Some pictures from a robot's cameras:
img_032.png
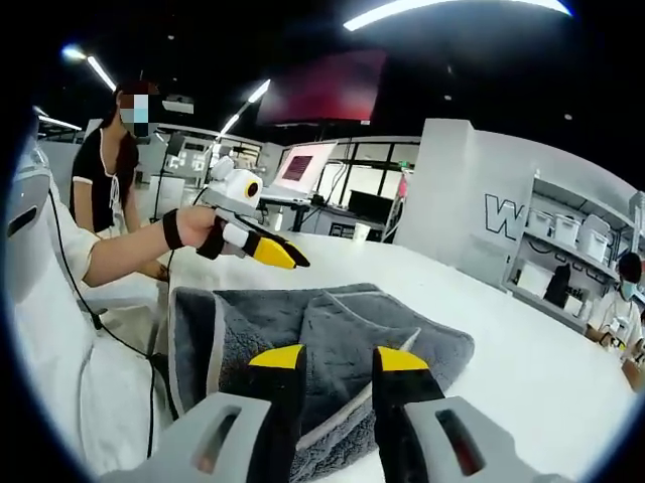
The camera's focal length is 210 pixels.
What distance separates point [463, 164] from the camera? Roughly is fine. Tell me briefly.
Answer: It's roughly 2176 mm from the lens.
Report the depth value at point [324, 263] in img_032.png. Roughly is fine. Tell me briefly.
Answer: Maybe 531 mm.
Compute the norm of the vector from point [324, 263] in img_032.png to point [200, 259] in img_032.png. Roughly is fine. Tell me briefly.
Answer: 292 mm
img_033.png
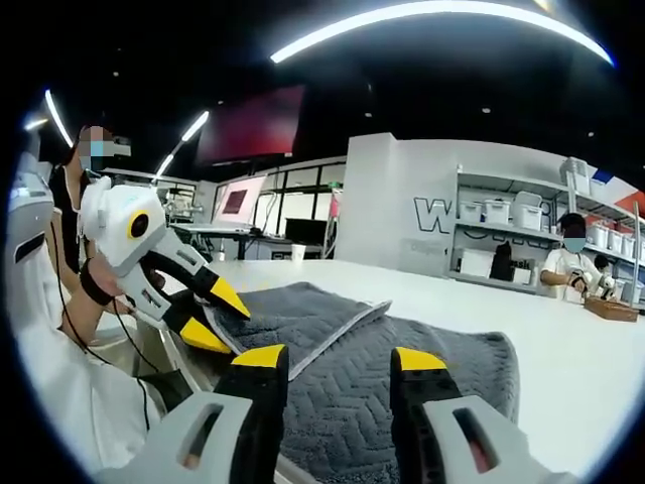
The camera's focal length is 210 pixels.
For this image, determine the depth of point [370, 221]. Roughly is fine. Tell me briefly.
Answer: Around 2894 mm.
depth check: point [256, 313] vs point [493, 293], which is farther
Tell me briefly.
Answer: Point [493, 293] is deeper.
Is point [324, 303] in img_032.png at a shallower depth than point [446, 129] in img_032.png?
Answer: Yep
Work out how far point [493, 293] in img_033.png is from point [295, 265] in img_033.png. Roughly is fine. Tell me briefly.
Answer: About 888 mm, straight-line.
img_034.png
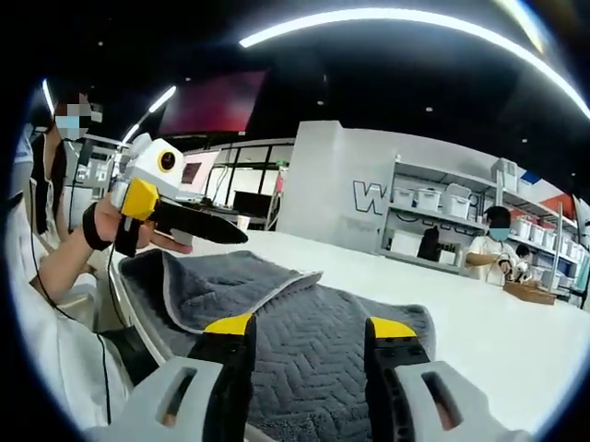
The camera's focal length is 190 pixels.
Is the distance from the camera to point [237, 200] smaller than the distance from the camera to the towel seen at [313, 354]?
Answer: Nope
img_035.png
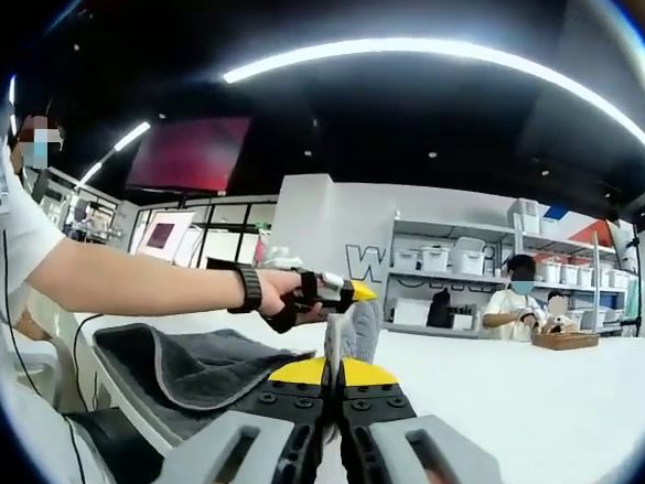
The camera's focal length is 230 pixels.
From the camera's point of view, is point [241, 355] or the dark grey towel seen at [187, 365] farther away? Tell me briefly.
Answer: Point [241, 355] lies farther out.
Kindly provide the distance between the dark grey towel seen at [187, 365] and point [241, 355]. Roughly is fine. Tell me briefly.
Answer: Somewhere around 153 mm.
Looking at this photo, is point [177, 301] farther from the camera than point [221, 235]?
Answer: Nope
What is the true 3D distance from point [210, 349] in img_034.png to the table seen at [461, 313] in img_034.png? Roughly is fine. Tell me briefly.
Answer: Close to 506 mm.
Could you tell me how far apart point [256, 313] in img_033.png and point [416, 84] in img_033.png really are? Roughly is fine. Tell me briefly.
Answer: I get 2637 mm.
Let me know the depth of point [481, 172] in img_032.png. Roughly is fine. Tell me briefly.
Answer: I'd say 2173 mm.
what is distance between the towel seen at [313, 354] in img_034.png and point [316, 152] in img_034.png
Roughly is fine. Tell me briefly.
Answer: Roughly 3081 mm.
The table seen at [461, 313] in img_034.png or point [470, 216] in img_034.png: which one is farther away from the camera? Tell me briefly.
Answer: Point [470, 216] in img_034.png is the more distant one.
